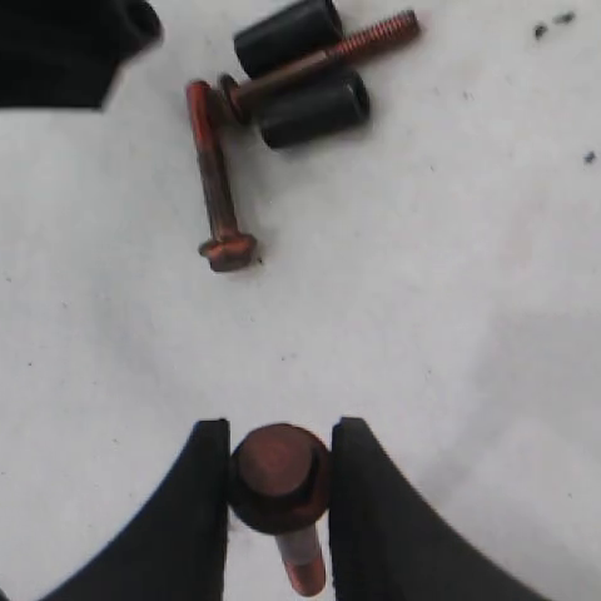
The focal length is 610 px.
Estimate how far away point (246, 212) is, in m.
0.21
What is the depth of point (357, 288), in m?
0.20
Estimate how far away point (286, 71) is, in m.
0.20
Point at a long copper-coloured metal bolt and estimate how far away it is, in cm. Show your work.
Position in the image: (398, 30)
Edges: (226, 101), (418, 34)
Apparent span = √((418 − 226)² + (101 − 34)²) = 203 px
Real span ≈ 6.5 cm
Depth = focal length × real span ÷ apparent span = 610 × 6.5 ÷ 203 = 19.5 cm
